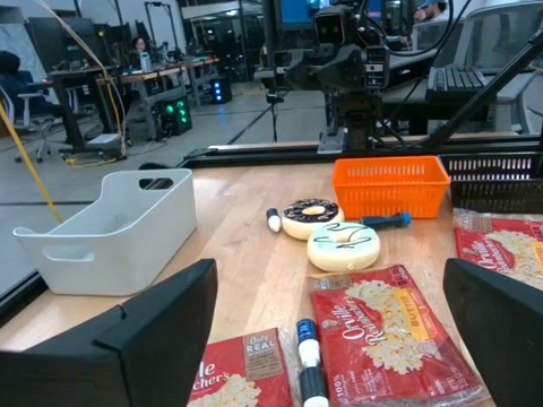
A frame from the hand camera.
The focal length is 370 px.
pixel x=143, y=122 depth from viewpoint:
4.81 metres
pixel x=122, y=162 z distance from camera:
3.94 metres
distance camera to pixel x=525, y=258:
0.36 metres
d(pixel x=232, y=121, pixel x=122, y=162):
1.66 metres
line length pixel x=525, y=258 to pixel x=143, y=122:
4.96 metres
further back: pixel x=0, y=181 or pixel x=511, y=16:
pixel x=0, y=181
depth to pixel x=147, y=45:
4.66 metres
